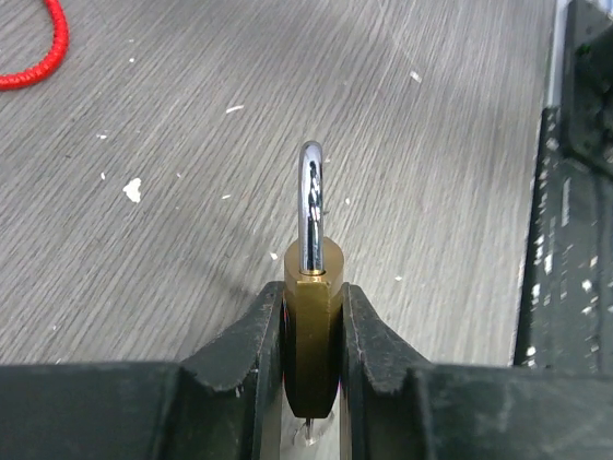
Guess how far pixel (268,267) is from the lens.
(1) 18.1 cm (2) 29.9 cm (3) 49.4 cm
(1) 18.1 cm
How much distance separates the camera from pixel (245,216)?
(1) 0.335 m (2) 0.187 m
(2) 0.187 m
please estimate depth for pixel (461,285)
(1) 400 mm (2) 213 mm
(2) 213 mm
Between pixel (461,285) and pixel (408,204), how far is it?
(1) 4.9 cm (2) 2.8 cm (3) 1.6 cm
(1) 4.9 cm
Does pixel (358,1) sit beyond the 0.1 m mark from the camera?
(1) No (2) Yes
(2) Yes
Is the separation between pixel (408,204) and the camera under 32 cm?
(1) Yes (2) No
(1) Yes
